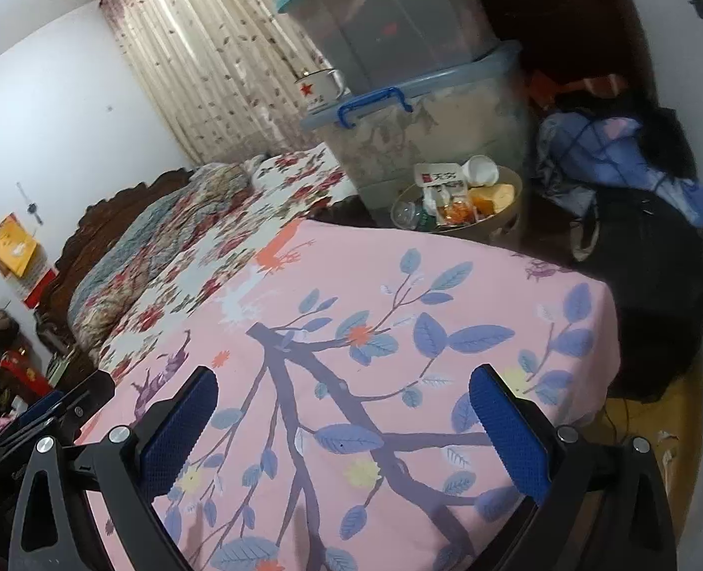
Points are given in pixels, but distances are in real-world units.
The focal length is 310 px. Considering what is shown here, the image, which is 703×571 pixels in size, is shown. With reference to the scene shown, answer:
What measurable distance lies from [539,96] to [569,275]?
42.05 inches

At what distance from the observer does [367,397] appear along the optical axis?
24.2cm

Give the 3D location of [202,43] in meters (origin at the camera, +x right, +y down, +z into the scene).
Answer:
(-0.869, -1.438, 1.245)

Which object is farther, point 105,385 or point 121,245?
point 121,245

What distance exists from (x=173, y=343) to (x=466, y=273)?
51.7cm

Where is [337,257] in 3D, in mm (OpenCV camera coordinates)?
(-20, -40, 443)

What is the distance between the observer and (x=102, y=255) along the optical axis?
1.740m

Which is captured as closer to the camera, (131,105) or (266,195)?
(266,195)

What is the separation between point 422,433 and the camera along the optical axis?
0.196 metres

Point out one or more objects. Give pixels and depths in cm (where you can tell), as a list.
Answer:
- white paper cup (481, 171): 41.4 cm
- red-and-white printed packet (437, 178): 42.3 cm
- small pale scrap (664, 437)

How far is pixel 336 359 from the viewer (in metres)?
0.290

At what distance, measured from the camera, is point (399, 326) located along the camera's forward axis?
11.29 inches

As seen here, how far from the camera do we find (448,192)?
0.408 meters

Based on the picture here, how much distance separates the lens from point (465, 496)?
148 millimetres

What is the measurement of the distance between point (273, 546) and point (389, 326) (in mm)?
222

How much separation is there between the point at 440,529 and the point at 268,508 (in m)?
0.134

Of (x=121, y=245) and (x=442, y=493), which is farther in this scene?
(x=121, y=245)

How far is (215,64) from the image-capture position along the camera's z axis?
1332 mm
